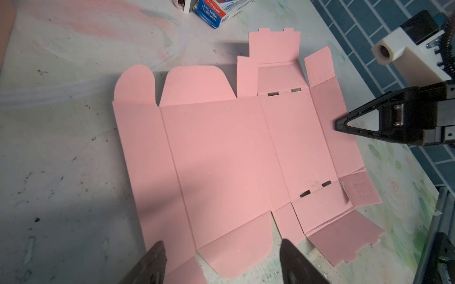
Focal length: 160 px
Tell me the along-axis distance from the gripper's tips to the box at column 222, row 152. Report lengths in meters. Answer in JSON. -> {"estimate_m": 0.113}
